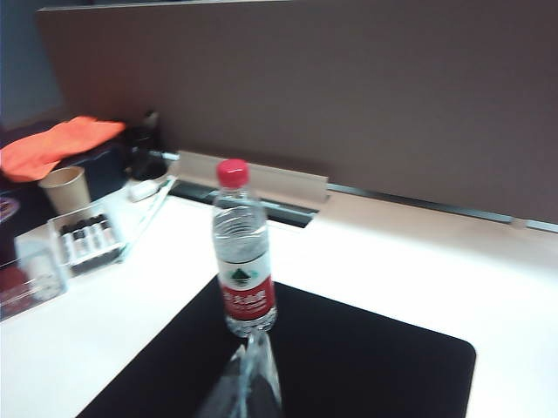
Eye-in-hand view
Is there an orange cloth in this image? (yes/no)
Yes
